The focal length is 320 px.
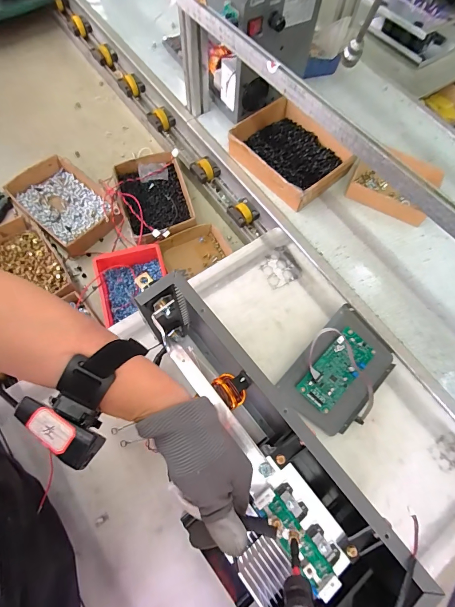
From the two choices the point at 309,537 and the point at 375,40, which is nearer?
the point at 309,537

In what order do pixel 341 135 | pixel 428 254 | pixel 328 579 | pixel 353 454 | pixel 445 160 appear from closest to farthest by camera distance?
pixel 328 579, pixel 341 135, pixel 353 454, pixel 428 254, pixel 445 160

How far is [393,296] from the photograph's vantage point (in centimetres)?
61.9

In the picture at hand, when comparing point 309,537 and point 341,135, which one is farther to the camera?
point 341,135

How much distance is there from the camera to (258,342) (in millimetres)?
582

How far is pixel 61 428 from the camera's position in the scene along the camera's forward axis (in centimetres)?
25.2

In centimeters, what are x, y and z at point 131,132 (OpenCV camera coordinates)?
(-24.9, -44.7, 87.4)

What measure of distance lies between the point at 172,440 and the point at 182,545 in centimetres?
31.8

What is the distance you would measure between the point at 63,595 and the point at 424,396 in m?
0.585

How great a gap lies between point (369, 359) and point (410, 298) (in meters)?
0.181

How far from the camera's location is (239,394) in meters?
0.432

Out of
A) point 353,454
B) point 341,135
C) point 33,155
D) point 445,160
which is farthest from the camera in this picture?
point 33,155

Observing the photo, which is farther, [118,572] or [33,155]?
[33,155]

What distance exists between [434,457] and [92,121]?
1093 mm

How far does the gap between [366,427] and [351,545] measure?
234 mm

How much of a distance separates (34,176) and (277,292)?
614 millimetres

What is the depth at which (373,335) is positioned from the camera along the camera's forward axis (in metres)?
0.542

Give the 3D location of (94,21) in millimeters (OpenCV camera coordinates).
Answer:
(-367, -782, 945)

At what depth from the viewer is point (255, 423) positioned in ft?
1.692

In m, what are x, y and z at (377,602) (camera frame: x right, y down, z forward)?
(0.153, 0.303, 0.306)

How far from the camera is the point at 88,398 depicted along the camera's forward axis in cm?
24.6

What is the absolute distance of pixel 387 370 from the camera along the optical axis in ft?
1.752

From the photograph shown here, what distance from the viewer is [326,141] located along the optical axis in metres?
0.744
